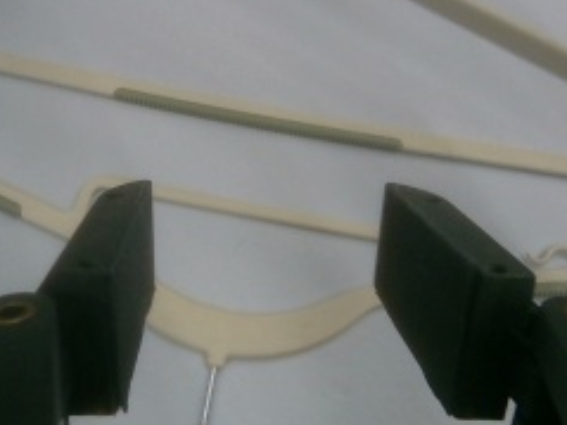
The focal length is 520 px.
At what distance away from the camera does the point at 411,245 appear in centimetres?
9.2

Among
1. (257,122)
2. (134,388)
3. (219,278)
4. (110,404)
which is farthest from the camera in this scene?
(257,122)

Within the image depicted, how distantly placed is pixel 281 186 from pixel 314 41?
0.094 metres

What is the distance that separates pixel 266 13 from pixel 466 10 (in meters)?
0.123

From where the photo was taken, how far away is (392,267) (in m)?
0.099

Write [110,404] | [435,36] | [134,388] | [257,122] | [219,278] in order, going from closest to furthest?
[110,404] → [134,388] → [219,278] → [257,122] → [435,36]

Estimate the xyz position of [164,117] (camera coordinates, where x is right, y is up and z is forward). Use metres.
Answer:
(-0.062, 0.049, 0.259)

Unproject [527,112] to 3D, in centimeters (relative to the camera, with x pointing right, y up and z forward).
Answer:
(13.4, 5.6, 30.1)

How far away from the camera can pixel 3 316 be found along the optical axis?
6.6cm

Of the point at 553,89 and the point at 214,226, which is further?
the point at 553,89

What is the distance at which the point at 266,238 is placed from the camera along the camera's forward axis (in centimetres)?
24.6

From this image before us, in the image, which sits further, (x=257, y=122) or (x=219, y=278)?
(x=257, y=122)

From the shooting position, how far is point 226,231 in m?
0.244

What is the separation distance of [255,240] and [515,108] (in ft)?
0.552

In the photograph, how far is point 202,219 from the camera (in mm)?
244

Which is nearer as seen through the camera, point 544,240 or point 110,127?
point 110,127

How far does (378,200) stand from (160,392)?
0.137 metres

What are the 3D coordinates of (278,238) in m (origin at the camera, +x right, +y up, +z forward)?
(-0.003, -0.012, 0.247)

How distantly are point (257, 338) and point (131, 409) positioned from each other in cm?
6.0

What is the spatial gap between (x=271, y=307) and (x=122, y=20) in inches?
7.00

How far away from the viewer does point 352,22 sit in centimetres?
30.3

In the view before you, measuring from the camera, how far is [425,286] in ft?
0.286

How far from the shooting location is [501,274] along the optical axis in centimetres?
7.5
